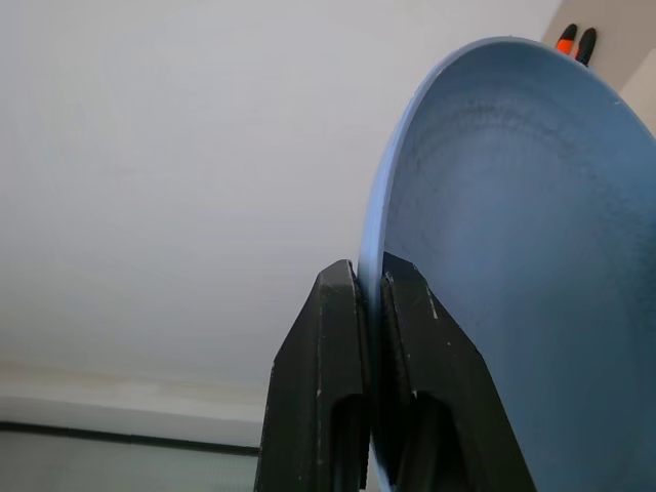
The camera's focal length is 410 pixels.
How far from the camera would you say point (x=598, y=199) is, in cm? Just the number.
18
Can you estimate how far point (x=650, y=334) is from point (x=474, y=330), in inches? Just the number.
4
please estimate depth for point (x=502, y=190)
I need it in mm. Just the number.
146
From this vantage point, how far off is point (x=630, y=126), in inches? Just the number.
7
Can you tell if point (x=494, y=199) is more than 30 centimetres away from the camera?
Nope
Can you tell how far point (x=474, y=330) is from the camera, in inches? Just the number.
5
